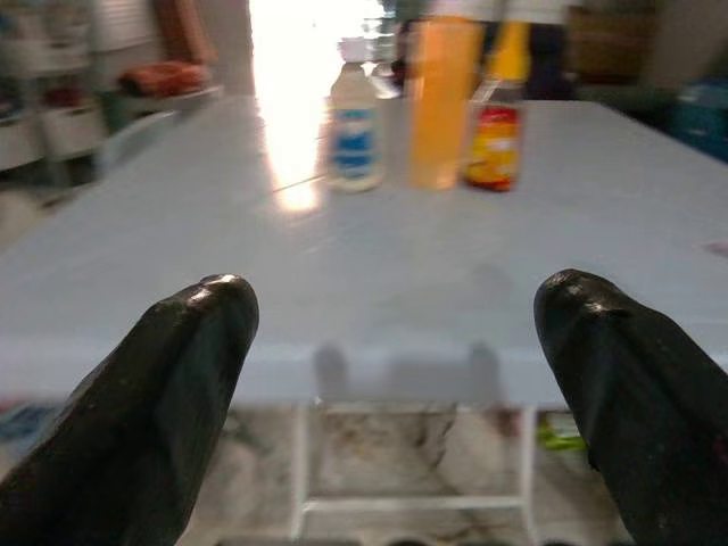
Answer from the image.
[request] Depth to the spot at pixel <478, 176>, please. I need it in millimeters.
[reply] 448
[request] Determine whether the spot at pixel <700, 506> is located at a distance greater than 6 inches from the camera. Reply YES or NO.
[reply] NO
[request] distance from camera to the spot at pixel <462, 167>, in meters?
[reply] 0.455
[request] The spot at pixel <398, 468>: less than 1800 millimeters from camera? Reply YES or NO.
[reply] YES
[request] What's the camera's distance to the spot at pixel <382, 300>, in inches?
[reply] 11.6
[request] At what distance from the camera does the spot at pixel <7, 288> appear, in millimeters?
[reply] 311
